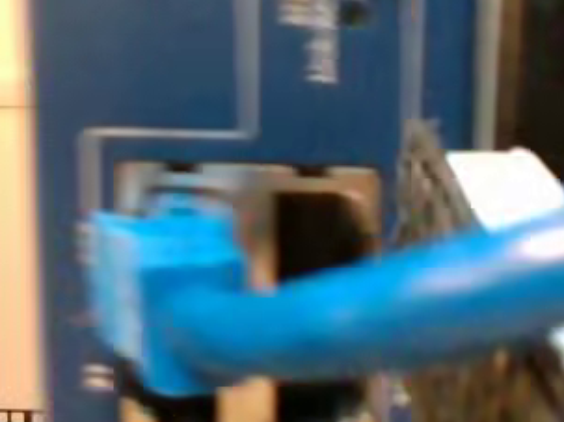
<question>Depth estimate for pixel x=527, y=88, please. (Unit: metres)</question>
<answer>0.105 m</answer>
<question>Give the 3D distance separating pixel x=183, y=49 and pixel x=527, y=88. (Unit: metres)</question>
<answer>0.033 m</answer>
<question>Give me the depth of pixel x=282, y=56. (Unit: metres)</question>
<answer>0.113 m</answer>
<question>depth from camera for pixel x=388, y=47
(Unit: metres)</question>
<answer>0.113 m</answer>
